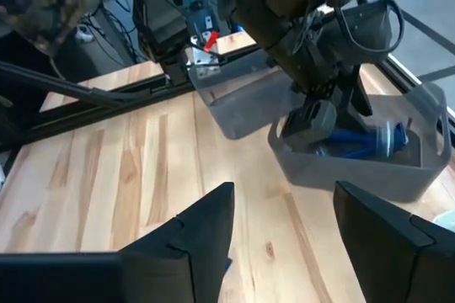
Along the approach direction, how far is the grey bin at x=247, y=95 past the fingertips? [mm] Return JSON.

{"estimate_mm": 304}

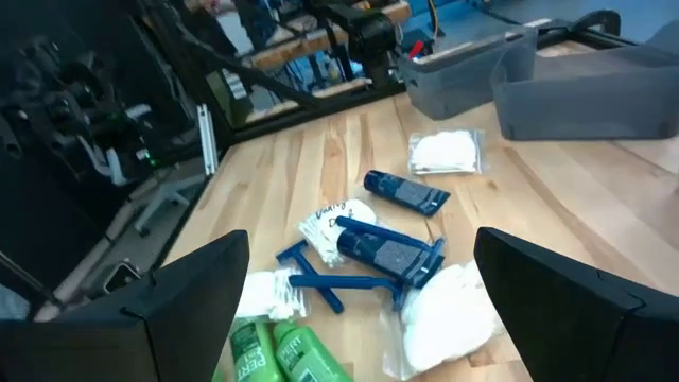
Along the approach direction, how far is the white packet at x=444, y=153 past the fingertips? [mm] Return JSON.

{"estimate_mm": 331}

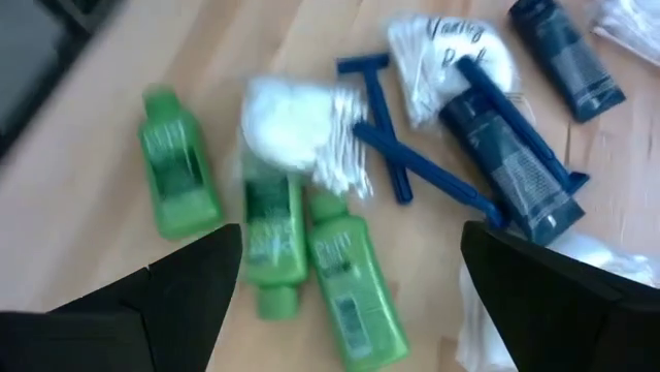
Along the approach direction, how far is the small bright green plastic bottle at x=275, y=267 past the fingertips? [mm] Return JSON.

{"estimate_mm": 59}

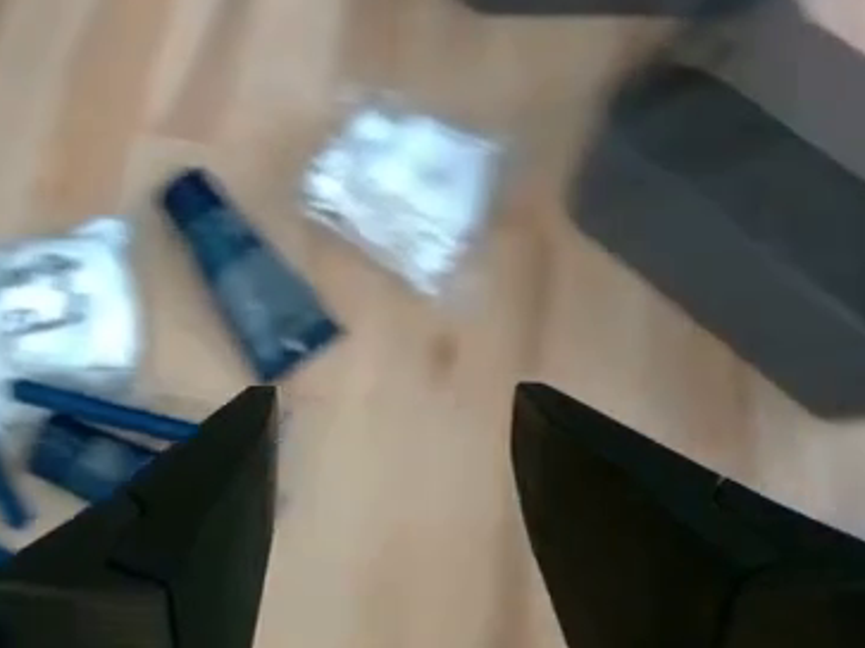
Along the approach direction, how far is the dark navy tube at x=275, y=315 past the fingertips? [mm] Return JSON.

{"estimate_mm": 234}

